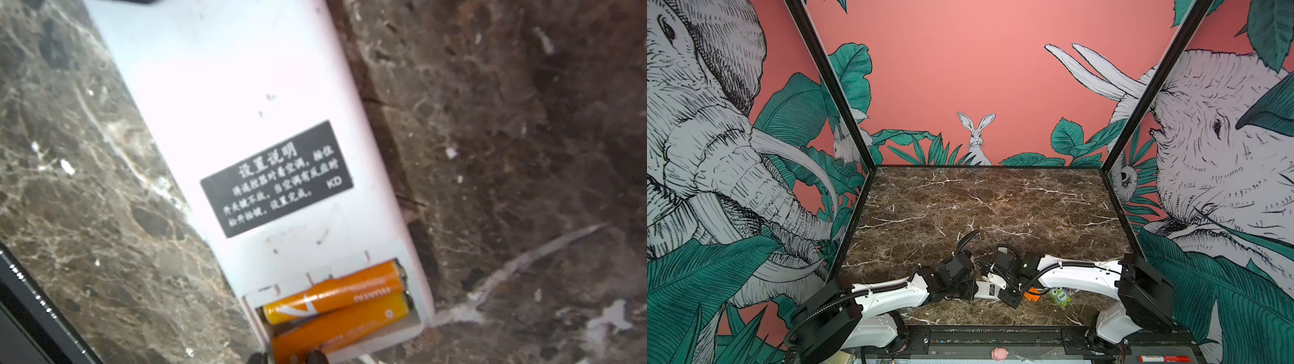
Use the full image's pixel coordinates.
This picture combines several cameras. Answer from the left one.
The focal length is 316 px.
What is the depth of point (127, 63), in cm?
7.6
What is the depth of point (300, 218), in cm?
8.3
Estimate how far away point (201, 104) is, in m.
0.077
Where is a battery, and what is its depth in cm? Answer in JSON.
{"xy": [345, 327], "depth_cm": 9.3}
